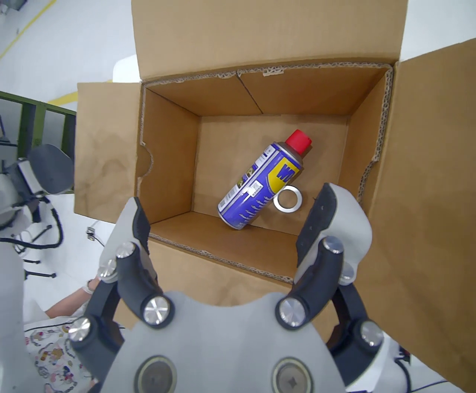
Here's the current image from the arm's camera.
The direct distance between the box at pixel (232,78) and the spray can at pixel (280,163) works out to 0.134 m.
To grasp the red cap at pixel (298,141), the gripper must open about 0.033 m.
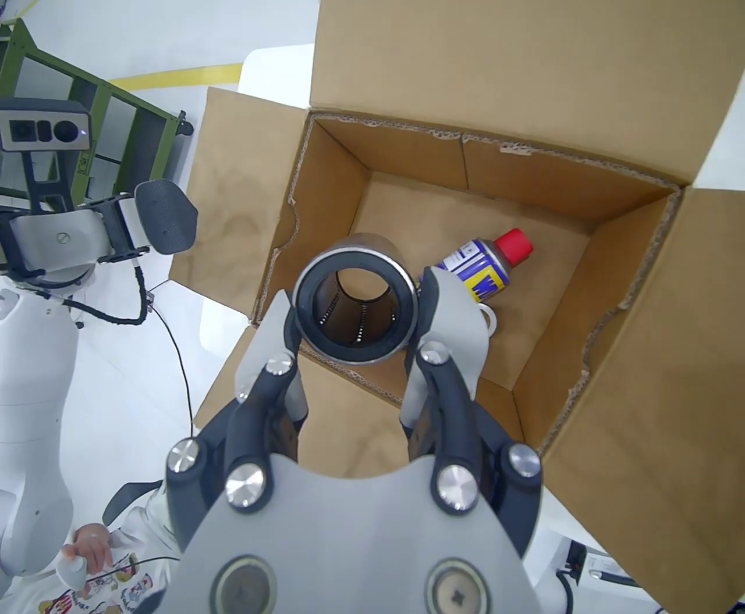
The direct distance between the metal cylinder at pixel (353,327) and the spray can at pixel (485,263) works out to 0.214 m.
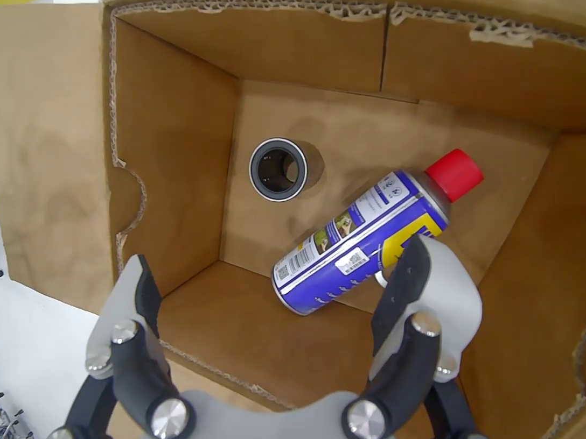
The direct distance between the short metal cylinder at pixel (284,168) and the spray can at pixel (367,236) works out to 0.110 m.
